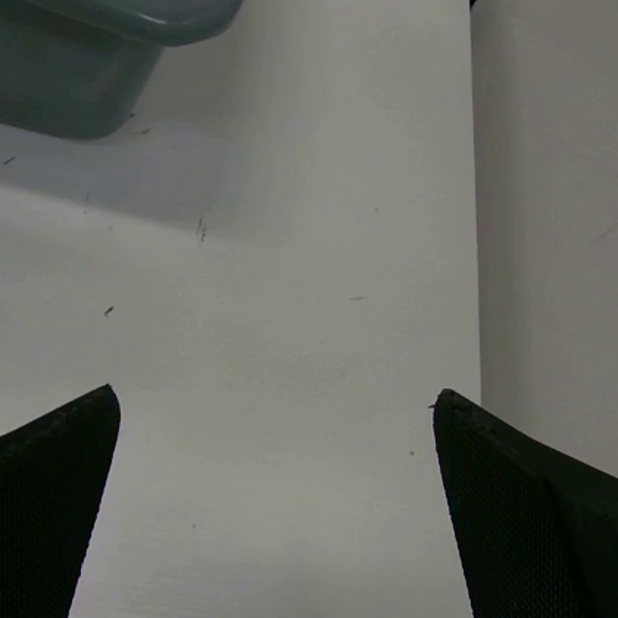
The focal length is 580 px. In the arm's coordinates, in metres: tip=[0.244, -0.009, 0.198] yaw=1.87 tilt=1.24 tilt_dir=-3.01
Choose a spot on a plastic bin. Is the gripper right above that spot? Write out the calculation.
Plastic bin: at (46, 55)
Spot straight below the gripper: (142, 464)
Offset right in the image ≈ -0.075 m
Offset up in the image ≈ 0.177 m
Image right, in the arm's axes = (cos(yaw), sin(yaw)) = (cos(1.87), sin(1.87)) = (-0.295, 0.956)
Image up, in the arm's axes = (-sin(yaw), cos(yaw)) = (-0.956, -0.295)
Move = offset right · image right + offset up · image up = -0.075 · (-0.295, 0.956) + 0.177 · (-0.956, -0.295) = (-0.147, -0.124) m
New position = tip + move = (0.244, -0.009) + (-0.147, -0.124) = (0.097, -0.133) m
Distance to move = √((-0.147)² + (-0.124)²) = 0.192 m
Lined up (within 0.02 m)? 0.192 ≥ 0.02, so no
